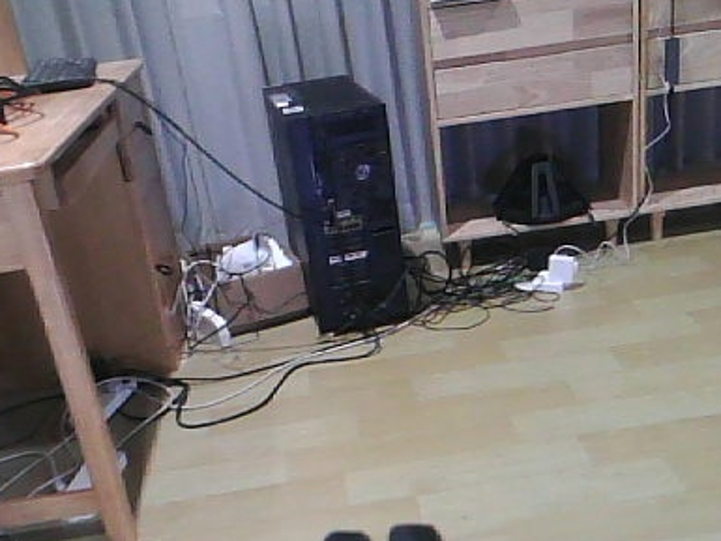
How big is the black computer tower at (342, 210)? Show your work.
Real span ~ 70.3 cm
Edge pixels: (320, 78), (362, 327)
Span in the image = sqrt((362 - 320)**2 + (327 - 78)**2) = 253 px
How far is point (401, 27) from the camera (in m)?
2.860
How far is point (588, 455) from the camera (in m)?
1.823
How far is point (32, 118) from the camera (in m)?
1.752
